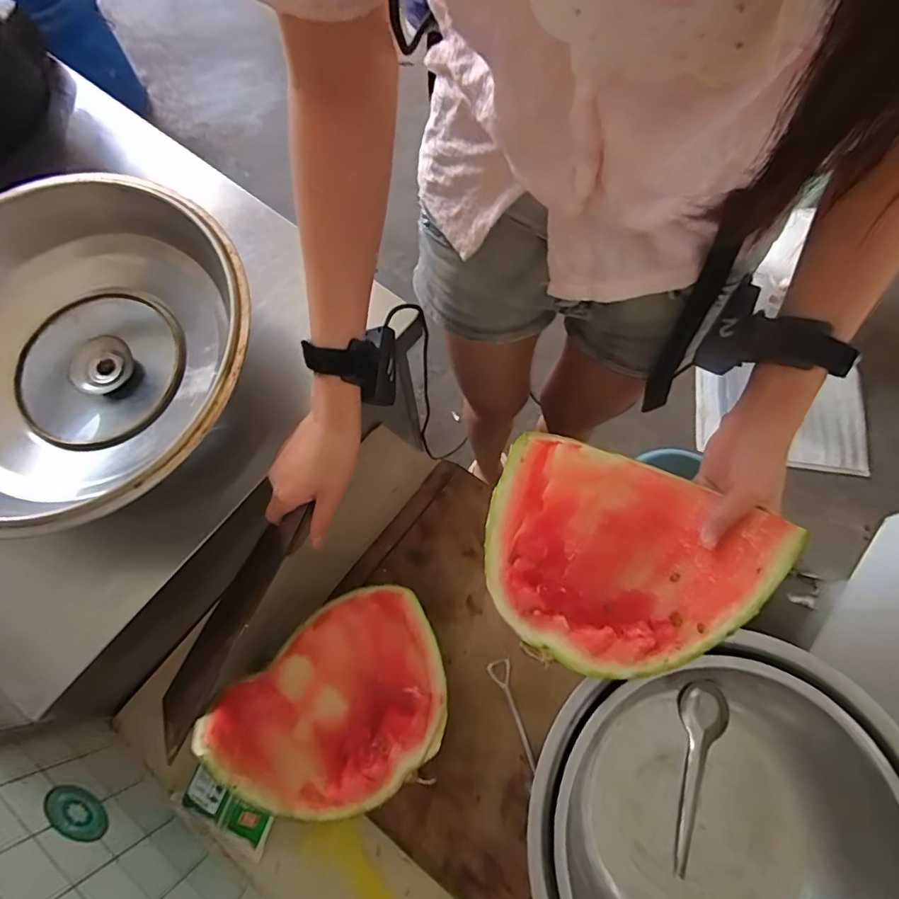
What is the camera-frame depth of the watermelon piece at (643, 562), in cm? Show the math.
Edge pixels: (489, 499), (762, 607)
Real size parallel to the image plane ~ 22.1 cm
Size in pixels = sqrt((762 - 489)**2 + (607 - 499)**2) = 294 px
Focal length ~ 520 px
Distance from the camera = focal length * real size / size in pixels = 520 * 22.1 / 294 = 39.1 cm
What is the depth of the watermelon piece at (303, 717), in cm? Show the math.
Edge pixels: (220, 783), (422, 608)
Real size parallel to the image plane ~ 24.6 cm
Size in pixels = sqrt((422 - 220)**2 + (783 - 608)**2) = 267 px
Distance from the camera = focal length * real size / size in pixels = 520 * 24.6 / 267 = 47.9 cm
